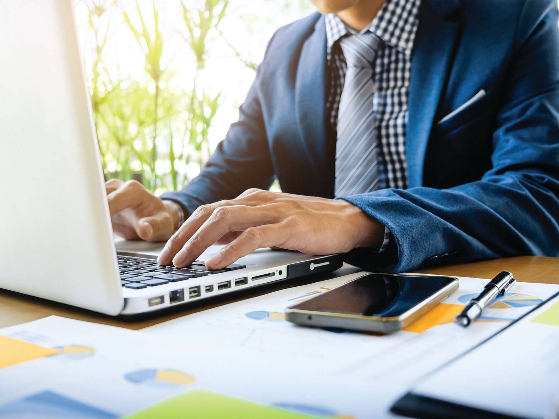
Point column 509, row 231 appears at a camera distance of 66.7cm.
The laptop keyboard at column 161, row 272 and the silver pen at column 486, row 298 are 22.2cm apart.
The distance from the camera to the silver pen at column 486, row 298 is 46.0cm.
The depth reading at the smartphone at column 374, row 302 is 45.9cm.
